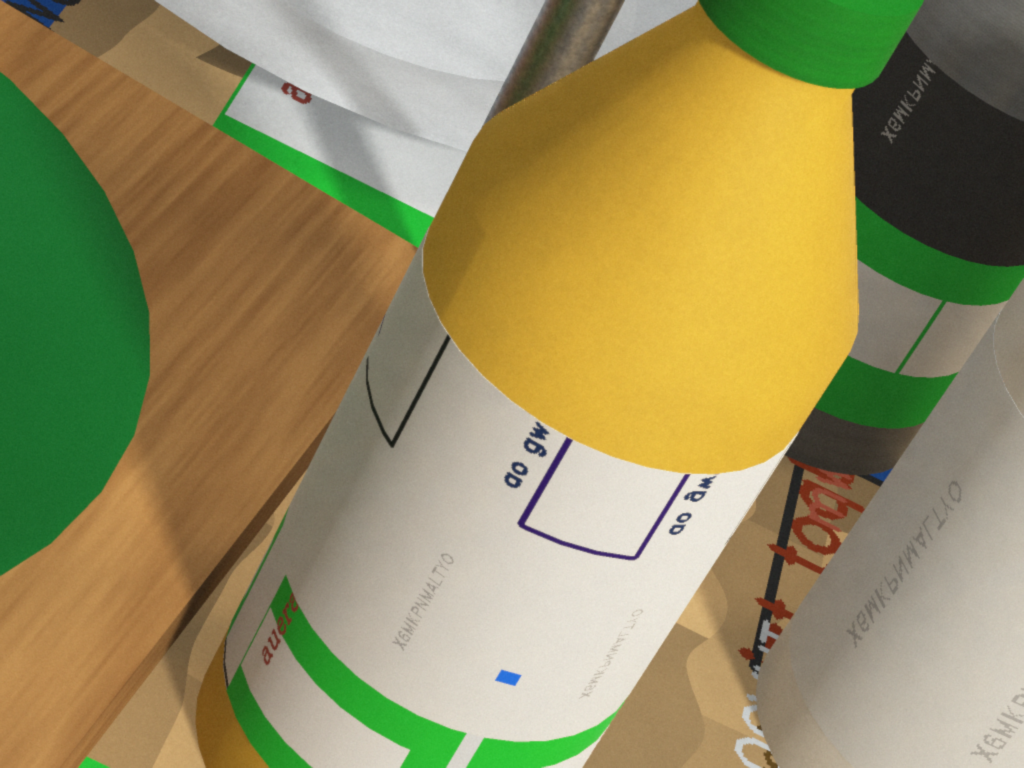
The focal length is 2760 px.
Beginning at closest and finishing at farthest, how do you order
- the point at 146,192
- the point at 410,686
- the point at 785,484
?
the point at 410,686
the point at 146,192
the point at 785,484

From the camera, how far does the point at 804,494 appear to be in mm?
603

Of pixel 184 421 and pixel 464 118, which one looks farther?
pixel 464 118

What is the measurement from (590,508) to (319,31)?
265 millimetres

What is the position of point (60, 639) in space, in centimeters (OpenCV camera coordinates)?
(-7.6, 4.3, 46.1)

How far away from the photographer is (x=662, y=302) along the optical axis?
0.392 metres

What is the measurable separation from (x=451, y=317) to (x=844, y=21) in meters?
0.075

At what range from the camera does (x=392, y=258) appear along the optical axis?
57.8 centimetres

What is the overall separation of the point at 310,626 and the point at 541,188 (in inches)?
3.55

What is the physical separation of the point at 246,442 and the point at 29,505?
0.214 ft

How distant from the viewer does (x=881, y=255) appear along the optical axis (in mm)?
578

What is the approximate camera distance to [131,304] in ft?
1.662

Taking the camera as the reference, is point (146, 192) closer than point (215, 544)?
No

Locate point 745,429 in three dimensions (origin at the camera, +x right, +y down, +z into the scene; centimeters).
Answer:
(3.4, 0.7, 40.6)

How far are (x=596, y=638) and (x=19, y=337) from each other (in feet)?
0.424

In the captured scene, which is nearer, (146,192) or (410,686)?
(410,686)

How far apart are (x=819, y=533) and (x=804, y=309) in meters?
0.200

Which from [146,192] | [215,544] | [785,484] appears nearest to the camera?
[215,544]

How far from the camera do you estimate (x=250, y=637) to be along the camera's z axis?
46.3 centimetres

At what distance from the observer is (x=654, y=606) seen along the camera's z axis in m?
0.433

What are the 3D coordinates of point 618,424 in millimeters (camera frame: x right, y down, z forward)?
(15, 6, 401)

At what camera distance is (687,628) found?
1.819 ft

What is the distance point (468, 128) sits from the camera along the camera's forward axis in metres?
0.629
